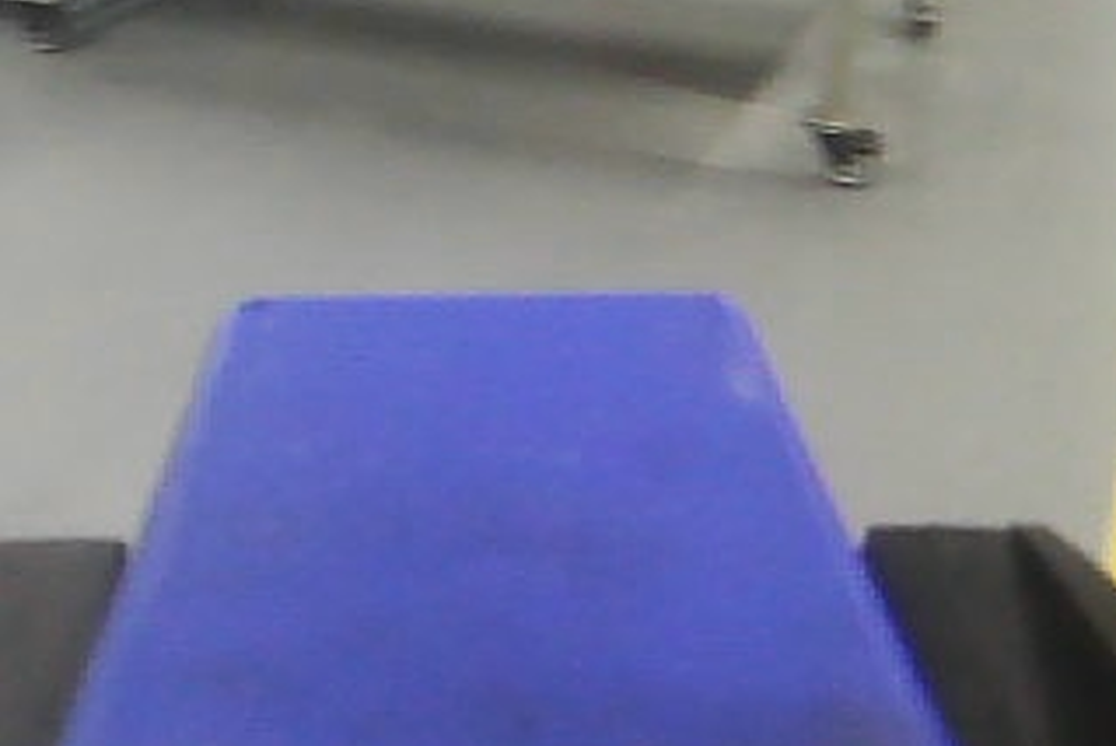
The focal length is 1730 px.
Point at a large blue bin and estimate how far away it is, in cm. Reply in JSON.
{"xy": [509, 744], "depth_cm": 8.9}
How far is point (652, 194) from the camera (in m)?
2.461
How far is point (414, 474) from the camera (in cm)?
11.7
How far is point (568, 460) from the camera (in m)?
0.120
